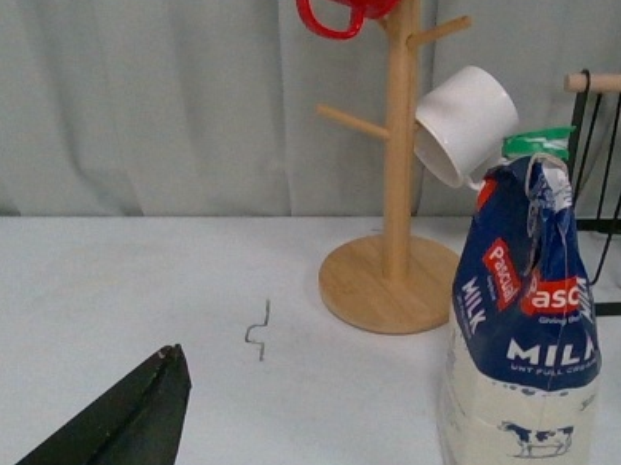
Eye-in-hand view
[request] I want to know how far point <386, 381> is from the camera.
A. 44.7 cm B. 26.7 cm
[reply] A
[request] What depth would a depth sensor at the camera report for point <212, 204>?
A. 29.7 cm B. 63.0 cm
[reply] B
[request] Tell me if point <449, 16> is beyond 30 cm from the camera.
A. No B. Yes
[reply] B
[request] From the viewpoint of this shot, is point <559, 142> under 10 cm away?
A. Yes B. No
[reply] B
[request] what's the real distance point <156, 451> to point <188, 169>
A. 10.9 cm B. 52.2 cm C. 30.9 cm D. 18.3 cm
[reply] B
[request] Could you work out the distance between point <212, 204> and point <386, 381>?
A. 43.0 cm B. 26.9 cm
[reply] B
